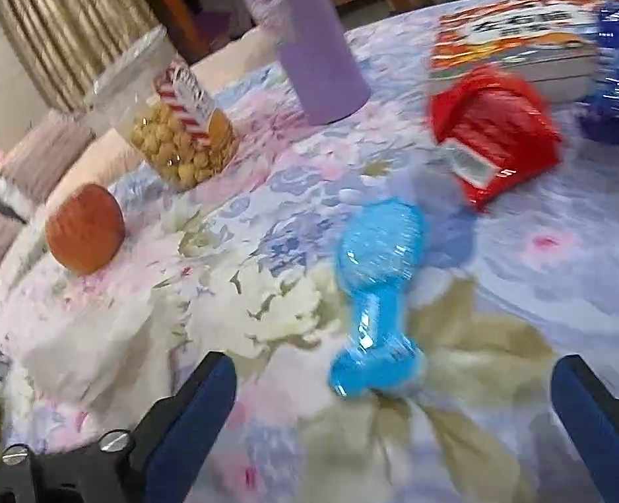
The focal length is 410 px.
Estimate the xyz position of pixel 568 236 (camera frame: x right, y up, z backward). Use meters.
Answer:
(0.108, 0.006, -0.145)

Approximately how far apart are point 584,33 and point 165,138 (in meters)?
0.36

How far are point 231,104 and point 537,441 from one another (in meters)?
0.54

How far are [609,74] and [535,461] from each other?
167mm

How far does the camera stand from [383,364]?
0.452ft

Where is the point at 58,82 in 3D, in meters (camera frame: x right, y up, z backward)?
(-1.787, 1.097, -2.223)

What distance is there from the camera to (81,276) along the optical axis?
382mm

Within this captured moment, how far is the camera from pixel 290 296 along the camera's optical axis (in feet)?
0.67

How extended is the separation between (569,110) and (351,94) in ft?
0.60

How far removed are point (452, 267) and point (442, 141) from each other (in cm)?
7.1

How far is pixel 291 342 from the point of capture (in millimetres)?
180

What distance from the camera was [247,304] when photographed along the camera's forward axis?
0.708 ft

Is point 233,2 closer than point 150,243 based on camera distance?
No

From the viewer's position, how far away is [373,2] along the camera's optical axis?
2922mm

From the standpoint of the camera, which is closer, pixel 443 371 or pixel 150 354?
pixel 443 371

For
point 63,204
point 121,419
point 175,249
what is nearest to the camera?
point 121,419

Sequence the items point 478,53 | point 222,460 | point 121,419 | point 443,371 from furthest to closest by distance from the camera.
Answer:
1. point 478,53
2. point 121,419
3. point 222,460
4. point 443,371

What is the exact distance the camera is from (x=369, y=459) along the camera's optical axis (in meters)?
0.13

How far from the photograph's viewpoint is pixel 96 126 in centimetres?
222.0

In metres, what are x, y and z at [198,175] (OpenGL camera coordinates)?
(-0.113, 0.073, -0.391)

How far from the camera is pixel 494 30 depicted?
0.876 ft

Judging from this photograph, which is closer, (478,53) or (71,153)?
(478,53)
